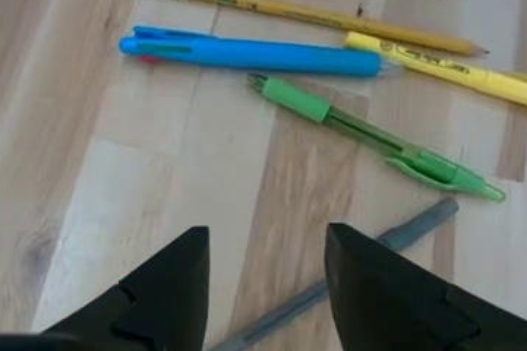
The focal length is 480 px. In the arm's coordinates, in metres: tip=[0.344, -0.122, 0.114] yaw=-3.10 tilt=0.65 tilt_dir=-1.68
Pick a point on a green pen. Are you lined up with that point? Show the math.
Green pen: at (420, 163)
Spot straight below the gripper: (222, 280)
Gap right in the image: about 0.098 m
Gap up in the image: about 0.057 m
Image right, in the arm's axes = (cos(yaw), sin(yaw)) = (cos(-3.10), sin(-3.10)) = (-0.999, -0.042)
Image up, in the arm's axes = (-sin(yaw), cos(yaw)) = (0.042, -0.999)
Move = gap right * image right + gap up * image up = 0.098 * (-0.999, -0.042) + 0.057 * (0.042, -0.999) = (-0.096, -0.061) m
Target = tip + move = (0.344, -0.122) + (-0.096, -0.061) = (0.248, -0.183) m
Length of the move = sqrt((-0.096)^2 + (-0.061)^2) = 0.114 m
Lined up (within 0.02 m)? 0.114 >= 0.02, so no
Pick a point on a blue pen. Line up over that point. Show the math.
Blue pen: at (157, 43)
Spot straight below the gripper: (222, 280)
Gap right in the image: about -0.034 m
Gap up in the image: about 0.116 m
Image right, in the arm's axes = (cos(yaw), sin(yaw)) = (cos(-3.10), sin(-3.10)) = (-0.999, -0.042)
Image up, in the arm's axes = (-sin(yaw), cos(yaw)) = (0.042, -0.999)
Move = gap right * image right + gap up * image up = -0.034 * (-0.999, -0.042) + 0.116 * (0.042, -0.999) = (0.039, -0.114) m
Target = tip + move = (0.344, -0.122) + (0.039, -0.114) = (0.383, -0.236) m
Length of the move = sqrt(0.039^2 + (-0.114)^2) = 0.120 m
Lined up already (within 0.02 m)? 0.120 >= 0.02, so no
